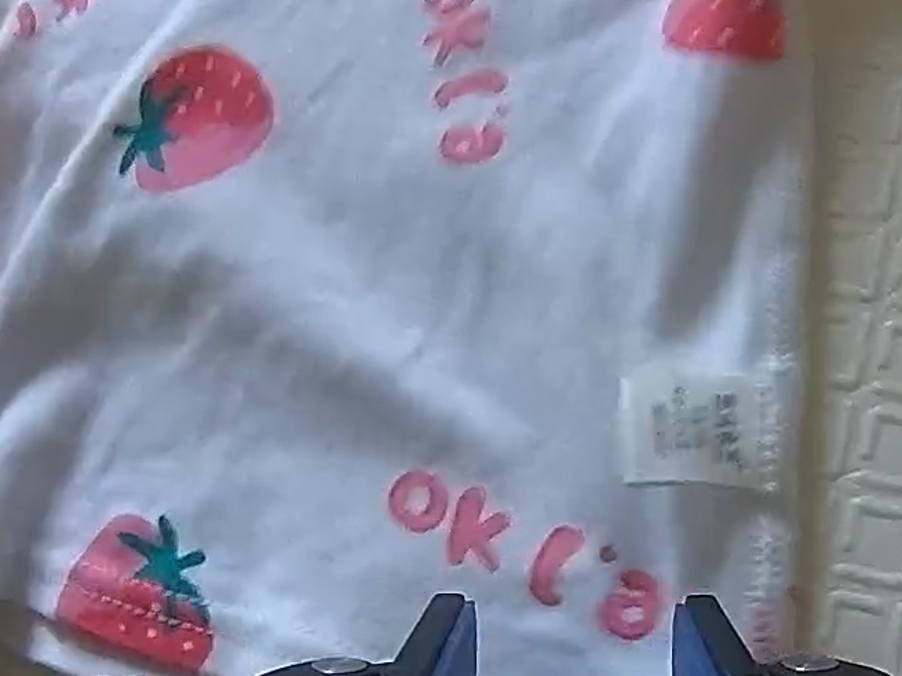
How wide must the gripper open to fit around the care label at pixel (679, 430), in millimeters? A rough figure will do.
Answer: ~25 millimetres
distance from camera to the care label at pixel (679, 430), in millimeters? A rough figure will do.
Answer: ~182 millimetres
